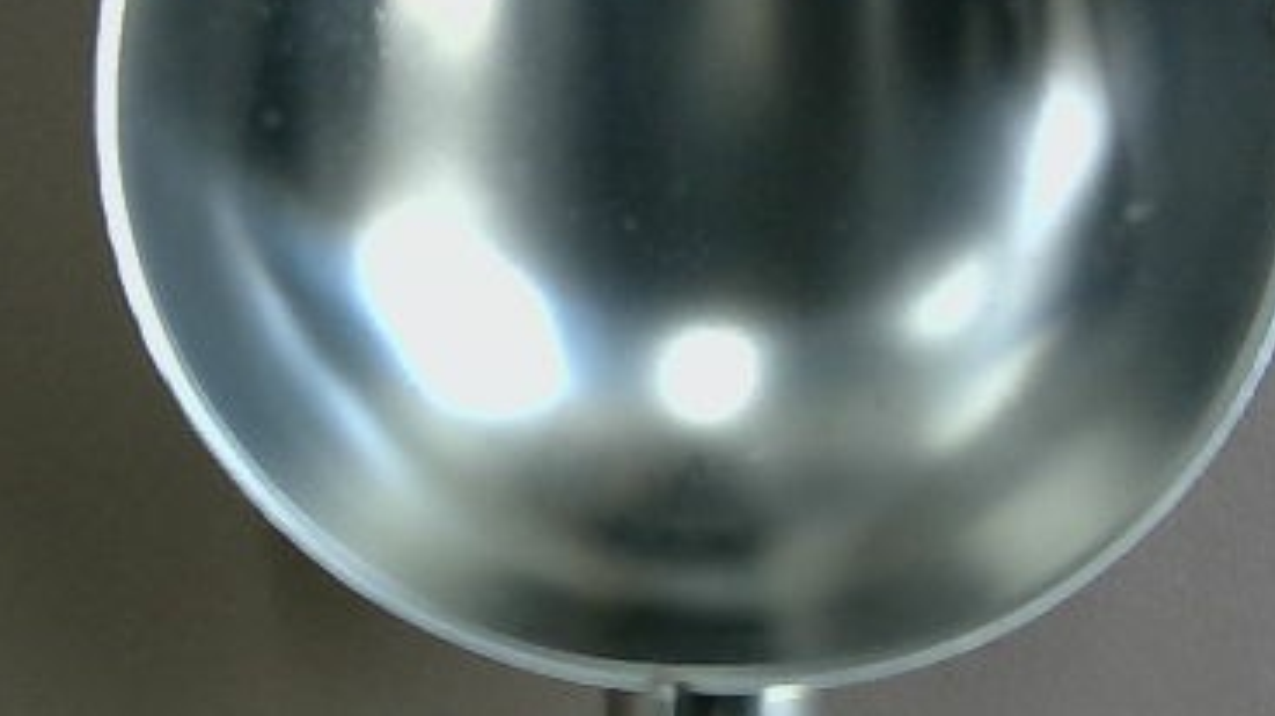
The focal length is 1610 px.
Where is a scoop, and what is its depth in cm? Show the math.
Pixel: (713, 67)
Endpoints: (178, 396), (1245, 396)
Apparent size = 1245 − 178 = 1067 px
Actual size ≈ 8.9 cm
Distance = focal length × actual size ÷ apparent size = 1610 × 8.9 ÷ 1067 = 13.4 cm
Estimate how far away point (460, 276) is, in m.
0.141
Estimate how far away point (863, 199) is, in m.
0.143
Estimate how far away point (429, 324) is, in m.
0.140
